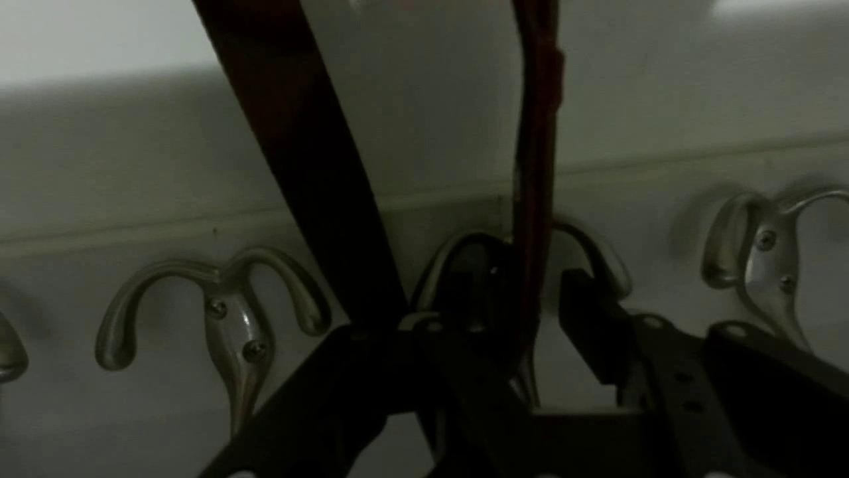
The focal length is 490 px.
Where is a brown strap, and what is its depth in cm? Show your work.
Pixel: (328, 213)
Endpoints: (272, 173), (352, 137)
Apparent size = √((352 - 272)² + (173 - 137)²) = 88 px
True size ≈ 2.4 cm
Depth = focal length × true size / apparent size = 490 × 2.4 / 88 = 13.4 cm
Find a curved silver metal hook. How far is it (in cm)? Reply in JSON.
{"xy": [240, 339], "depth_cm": 16.4}
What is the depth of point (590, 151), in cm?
18.2
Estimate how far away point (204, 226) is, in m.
0.16
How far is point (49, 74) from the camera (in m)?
0.16
